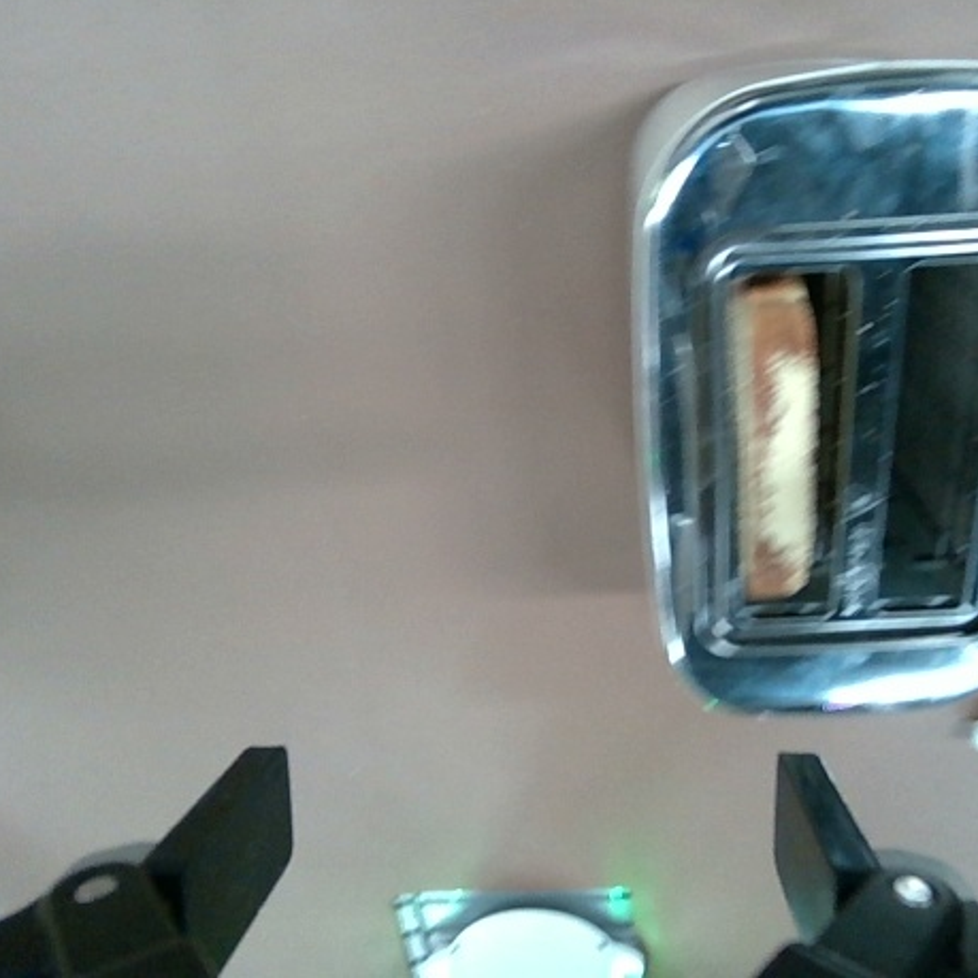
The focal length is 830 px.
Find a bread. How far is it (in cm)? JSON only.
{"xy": [772, 435], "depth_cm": 25.1}
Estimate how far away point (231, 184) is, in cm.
42.8
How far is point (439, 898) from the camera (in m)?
0.68
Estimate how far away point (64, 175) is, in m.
0.43
